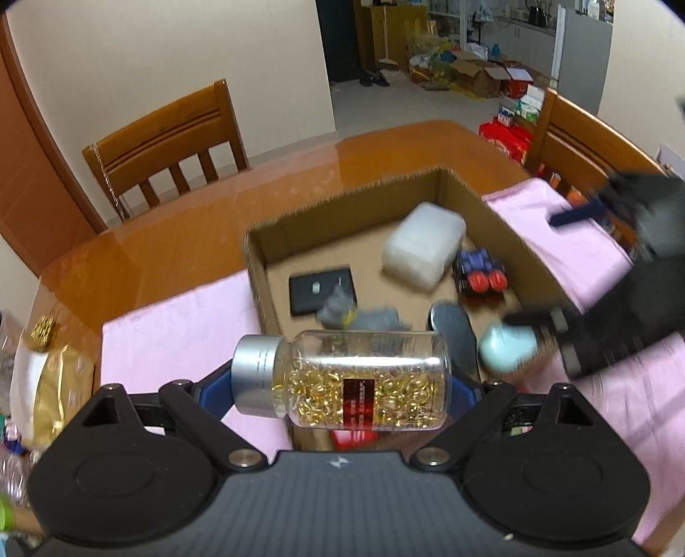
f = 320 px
Operator: Can you tell if the point at (111, 405) is closer to the camera than the point at (452, 250)? (Y/N)
Robot: Y.
Operator: Taking depth into account, what's the distance between the point at (452, 250) and the point at (532, 408)? A rough figure will do.
Robot: 240 millimeters.
Operator: The point at (210, 338) is how far from the point at (317, 496)? A rough figure will do.
Robot: 315 millimeters.
Operator: Find the depth of the point at (210, 338). A rough figure will do.
Robot: 331 millimeters.
Operator: Guess how far the point at (317, 496) is from the lens. A rough figure will do.
Robot: 49 millimeters.
